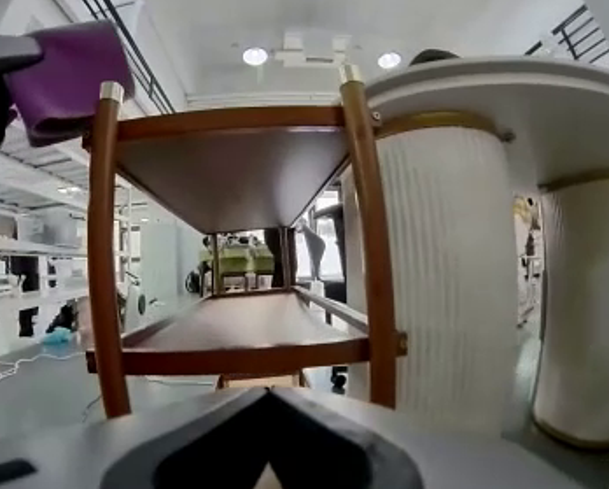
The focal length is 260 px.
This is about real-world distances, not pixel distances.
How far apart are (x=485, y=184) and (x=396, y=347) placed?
0.23 m

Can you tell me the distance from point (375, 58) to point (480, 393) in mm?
6547

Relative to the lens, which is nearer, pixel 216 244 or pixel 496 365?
pixel 496 365

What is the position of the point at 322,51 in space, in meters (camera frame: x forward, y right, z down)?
(4.875, 0.463, -3.994)

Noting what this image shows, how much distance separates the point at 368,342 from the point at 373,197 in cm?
11.8

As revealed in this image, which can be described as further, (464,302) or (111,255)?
(464,302)

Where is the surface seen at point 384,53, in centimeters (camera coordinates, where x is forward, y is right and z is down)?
(501.7, 179.5, -410.3)

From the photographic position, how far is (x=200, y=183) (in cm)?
34.5

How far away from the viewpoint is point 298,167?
32.6 centimetres

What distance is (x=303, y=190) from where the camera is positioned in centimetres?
43.0

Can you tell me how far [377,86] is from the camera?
275 mm

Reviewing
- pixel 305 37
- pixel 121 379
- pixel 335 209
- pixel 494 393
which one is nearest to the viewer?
pixel 121 379

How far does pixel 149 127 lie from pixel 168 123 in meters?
0.02

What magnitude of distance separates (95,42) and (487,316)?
20.62 inches

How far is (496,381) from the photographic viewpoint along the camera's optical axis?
283mm

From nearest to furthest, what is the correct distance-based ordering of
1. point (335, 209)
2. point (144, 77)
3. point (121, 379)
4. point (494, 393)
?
point (121, 379) → point (494, 393) → point (335, 209) → point (144, 77)

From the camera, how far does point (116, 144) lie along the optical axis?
18.6 cm

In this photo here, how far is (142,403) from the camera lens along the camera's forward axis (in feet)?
2.56

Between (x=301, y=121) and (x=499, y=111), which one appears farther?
(x=499, y=111)

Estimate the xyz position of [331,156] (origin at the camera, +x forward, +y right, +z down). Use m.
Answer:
(0.297, 0.032, -0.100)

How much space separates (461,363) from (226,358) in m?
0.27

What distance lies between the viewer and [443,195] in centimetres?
29.7

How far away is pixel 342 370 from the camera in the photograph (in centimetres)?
106.3
